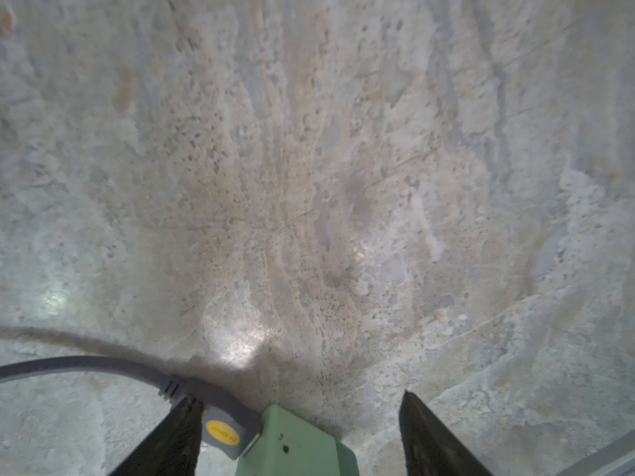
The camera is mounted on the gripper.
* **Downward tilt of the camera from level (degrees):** 70
